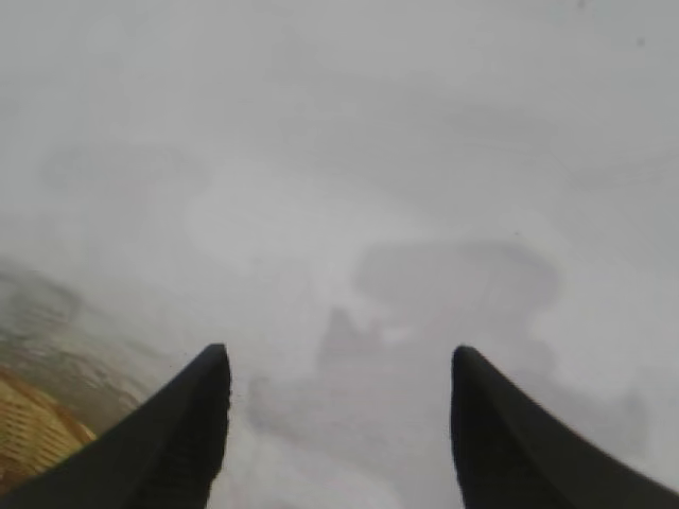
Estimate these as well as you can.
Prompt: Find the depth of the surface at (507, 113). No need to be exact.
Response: 10 inches

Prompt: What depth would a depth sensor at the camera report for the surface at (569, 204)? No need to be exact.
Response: 9 inches

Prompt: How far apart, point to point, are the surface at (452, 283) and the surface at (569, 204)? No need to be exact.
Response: 2 inches

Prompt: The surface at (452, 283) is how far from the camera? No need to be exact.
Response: 9 inches

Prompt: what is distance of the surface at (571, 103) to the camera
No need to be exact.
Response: 9 inches

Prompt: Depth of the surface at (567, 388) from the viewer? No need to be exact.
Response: 9 inches

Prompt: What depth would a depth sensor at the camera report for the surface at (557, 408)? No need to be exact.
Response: 9 inches

